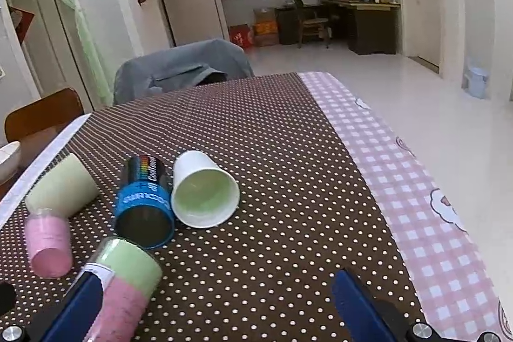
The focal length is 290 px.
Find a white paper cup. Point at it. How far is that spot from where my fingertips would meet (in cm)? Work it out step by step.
Where the fingertips would meet: pixel (219, 271), depth ≈ 12.9 cm
White paper cup: pixel (204, 194), depth ≈ 32.2 cm
Forward = object depth - fingertip depth = 32.2 - 12.9 = 19.3 cm
Right of the fingertips ≈ -1.6 cm
Down from the fingertips ≈ -3.3 cm
Straight-line distance = √(forward² + right² + down²) = √(19.3² + (-1.6)² + (-3.3)²) = 19.6 cm
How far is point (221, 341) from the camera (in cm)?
21.5
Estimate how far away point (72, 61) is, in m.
2.037
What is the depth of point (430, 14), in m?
2.277
